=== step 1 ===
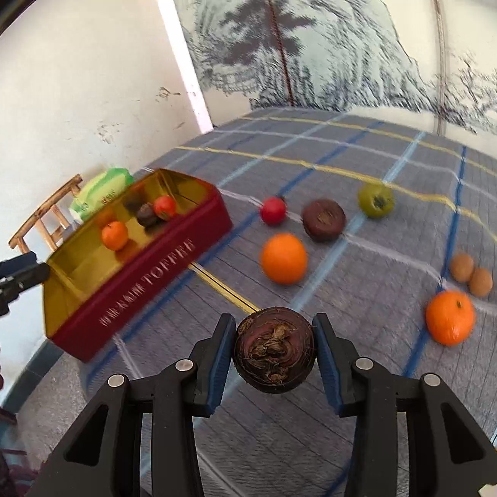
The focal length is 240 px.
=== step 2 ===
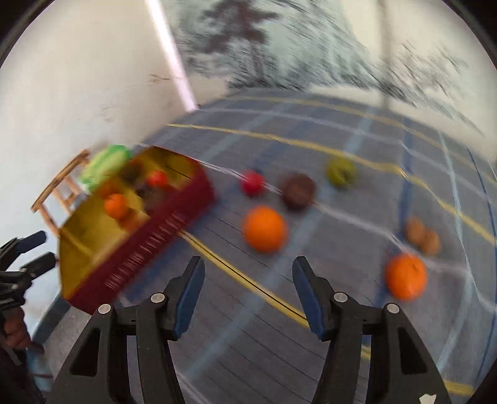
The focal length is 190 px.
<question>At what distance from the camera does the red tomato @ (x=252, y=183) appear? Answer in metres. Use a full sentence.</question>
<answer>Seen from the camera, the red tomato @ (x=252, y=183) lies at a depth of 0.216m.</answer>
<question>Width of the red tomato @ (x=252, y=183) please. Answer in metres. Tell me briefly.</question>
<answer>The red tomato @ (x=252, y=183) is approximately 0.028m in width.</answer>
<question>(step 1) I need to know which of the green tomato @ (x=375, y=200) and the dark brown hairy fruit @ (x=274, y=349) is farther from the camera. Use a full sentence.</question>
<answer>Of the green tomato @ (x=375, y=200) and the dark brown hairy fruit @ (x=274, y=349), the one with the larger depth is the green tomato.</answer>
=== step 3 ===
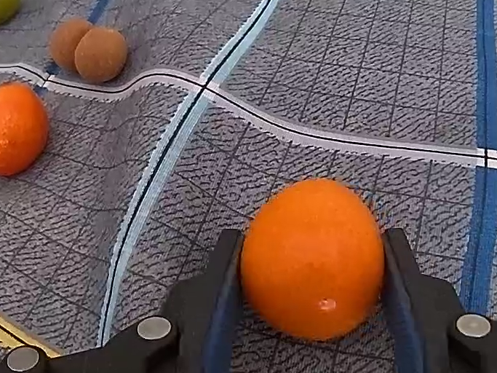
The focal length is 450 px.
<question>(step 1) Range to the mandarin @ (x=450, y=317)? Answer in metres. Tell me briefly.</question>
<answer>The mandarin @ (x=450, y=317) sits 0.119m from the camera.</answer>
